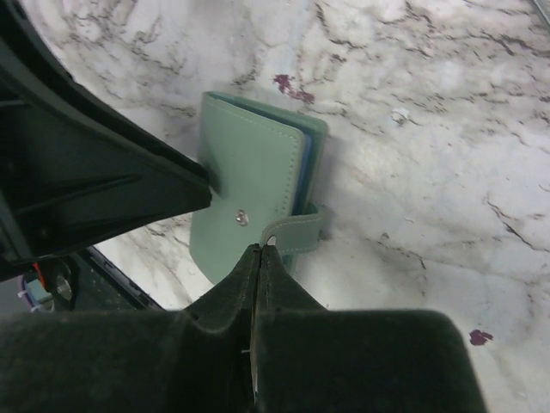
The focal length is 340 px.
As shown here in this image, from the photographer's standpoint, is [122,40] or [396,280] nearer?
[396,280]

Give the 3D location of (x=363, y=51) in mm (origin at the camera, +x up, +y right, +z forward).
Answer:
(69, 38, 146)

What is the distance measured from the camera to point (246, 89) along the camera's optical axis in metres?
0.18

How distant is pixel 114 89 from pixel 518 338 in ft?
0.94

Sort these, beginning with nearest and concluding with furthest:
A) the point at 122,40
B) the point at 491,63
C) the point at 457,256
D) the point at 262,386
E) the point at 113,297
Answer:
the point at 262,386 → the point at 491,63 → the point at 457,256 → the point at 122,40 → the point at 113,297

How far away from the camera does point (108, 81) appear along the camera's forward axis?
248mm

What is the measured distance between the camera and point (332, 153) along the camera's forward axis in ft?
0.55

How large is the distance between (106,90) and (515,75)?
25.7 centimetres

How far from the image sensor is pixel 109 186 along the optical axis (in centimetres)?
14.9

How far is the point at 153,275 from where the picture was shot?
285mm

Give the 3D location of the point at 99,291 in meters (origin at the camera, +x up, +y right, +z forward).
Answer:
(-0.086, -0.187, 0.351)

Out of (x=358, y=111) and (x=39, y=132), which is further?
(x=358, y=111)

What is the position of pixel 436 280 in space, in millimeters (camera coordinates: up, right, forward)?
(-33, 74, 155)

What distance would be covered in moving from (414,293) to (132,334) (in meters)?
0.15

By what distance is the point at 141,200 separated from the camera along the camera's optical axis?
0.16m

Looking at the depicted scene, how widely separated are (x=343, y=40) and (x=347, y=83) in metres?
0.02

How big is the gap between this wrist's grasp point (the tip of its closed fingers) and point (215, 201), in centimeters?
5.5

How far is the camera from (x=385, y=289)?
17.0 cm

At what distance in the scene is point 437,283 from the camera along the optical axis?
0.15 m

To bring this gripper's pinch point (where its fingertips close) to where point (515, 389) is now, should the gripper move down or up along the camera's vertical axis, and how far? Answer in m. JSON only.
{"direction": "down", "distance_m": 0.061}

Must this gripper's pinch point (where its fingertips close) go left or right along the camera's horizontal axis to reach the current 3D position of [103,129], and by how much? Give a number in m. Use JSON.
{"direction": "left", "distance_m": 0.068}

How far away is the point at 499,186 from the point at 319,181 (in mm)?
79

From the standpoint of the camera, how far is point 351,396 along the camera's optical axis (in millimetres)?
29

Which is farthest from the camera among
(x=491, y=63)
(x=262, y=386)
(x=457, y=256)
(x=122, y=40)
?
(x=122, y=40)

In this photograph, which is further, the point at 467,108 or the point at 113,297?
the point at 113,297

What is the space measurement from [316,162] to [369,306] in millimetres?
82

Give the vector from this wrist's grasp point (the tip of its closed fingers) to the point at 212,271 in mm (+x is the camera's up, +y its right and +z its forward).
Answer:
(-18, -33, 54)
